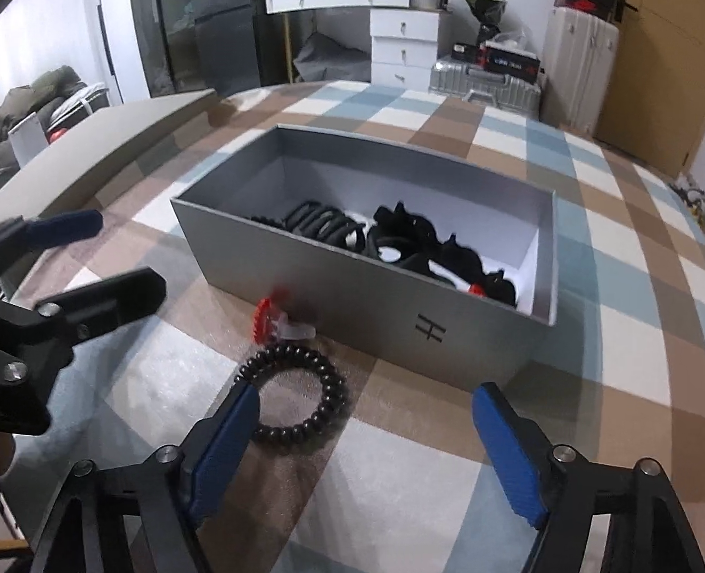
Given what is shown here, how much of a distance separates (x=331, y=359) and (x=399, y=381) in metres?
0.035

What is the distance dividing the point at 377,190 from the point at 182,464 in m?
0.186

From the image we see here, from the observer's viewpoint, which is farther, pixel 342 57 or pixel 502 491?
pixel 342 57

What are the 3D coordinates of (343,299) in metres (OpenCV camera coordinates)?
(-0.004, 0.005, 0.138)

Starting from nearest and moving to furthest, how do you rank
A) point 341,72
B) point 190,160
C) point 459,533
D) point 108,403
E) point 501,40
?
1. point 459,533
2. point 108,403
3. point 190,160
4. point 501,40
5. point 341,72

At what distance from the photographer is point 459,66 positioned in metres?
1.081

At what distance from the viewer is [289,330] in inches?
6.05

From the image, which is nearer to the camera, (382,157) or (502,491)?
(502,491)

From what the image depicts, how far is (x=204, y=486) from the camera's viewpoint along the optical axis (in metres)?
0.062

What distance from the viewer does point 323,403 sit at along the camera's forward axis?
140 millimetres

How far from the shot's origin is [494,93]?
1083 millimetres

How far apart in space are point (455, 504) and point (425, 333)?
3.01 inches

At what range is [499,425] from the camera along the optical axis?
81 millimetres

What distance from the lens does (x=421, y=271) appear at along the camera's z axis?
0.142 metres

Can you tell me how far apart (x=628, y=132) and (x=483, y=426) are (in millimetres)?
2286

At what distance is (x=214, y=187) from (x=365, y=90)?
1.302ft

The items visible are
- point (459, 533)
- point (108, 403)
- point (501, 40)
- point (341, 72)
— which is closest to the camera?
point (459, 533)

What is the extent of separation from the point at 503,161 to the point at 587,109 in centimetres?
136.9

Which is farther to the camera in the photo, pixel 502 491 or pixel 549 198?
pixel 549 198

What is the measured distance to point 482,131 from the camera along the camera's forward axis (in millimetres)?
354

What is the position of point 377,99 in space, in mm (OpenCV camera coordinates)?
(33, -272, 423)

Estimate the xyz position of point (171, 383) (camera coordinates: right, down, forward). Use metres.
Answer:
(-0.097, 0.051, 0.151)

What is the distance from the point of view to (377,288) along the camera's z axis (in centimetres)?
12.2
